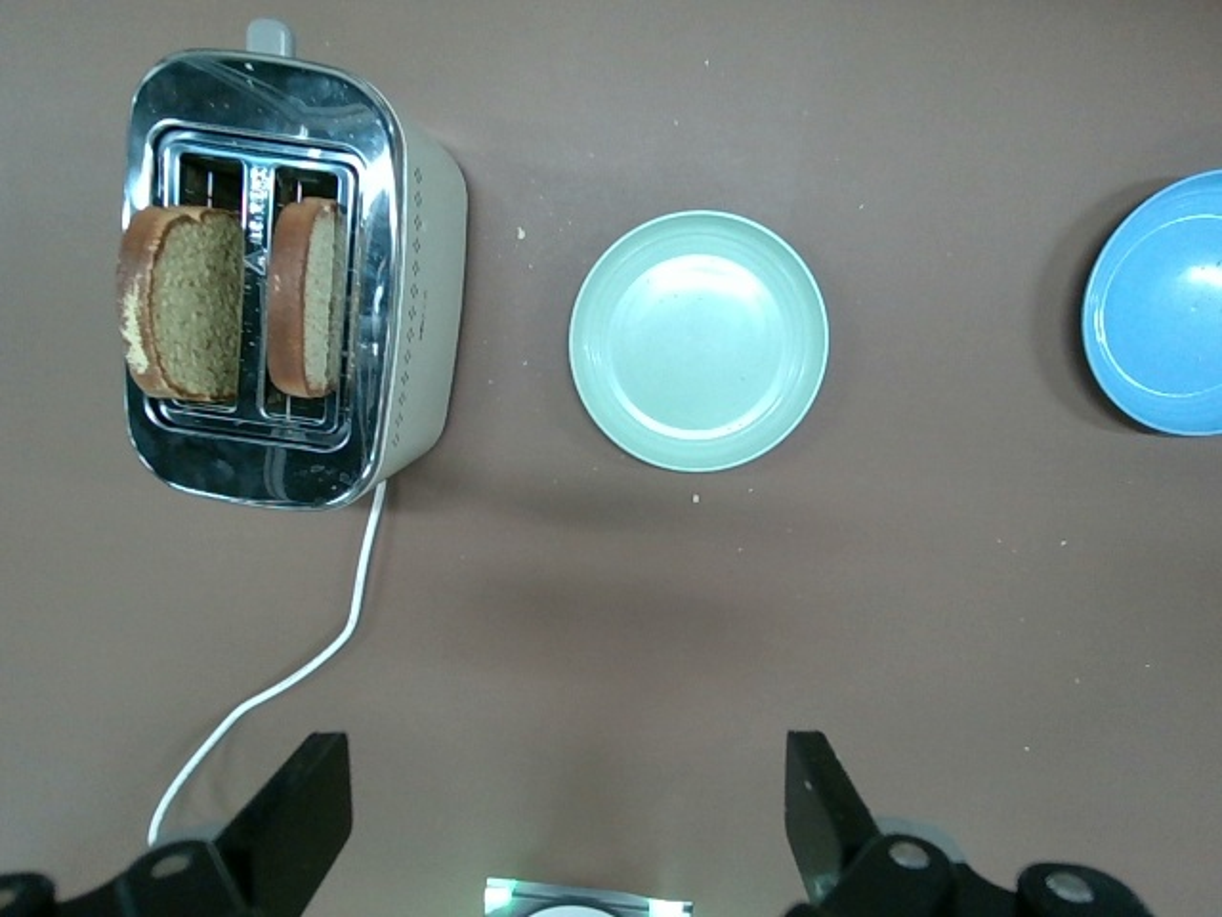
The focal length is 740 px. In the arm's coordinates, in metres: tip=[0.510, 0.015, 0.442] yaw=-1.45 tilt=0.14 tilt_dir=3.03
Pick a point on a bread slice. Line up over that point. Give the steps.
Bread slice: pixel (180, 256)
Going straight down, the gripper lands at: (622, 421)
Error right in the picture ~ -0.224 m
Error up in the picture ~ 0.122 m
Picture right, in the arm's axes = (cos(yaw), sin(yaw)) = (cos(-1.45), sin(-1.45)) = (0.121, -0.993)
Picture up, in the arm's axes = (-sin(yaw), cos(yaw)) = (0.993, 0.121)
Move = error right * picture right + error up * picture up = -0.224 * (0.121, -0.993) + 0.122 * (0.993, 0.121) = (0.094, 0.237) m
Target = tip + move = (0.510, 0.015) + (0.094, 0.237) = (0.604, 0.252) m
Length of the move = sqrt(0.094**2 + 0.237**2) = 0.255 m
Lined up to begin with (within 0.02 m)? 0.255 >= 0.02, so no
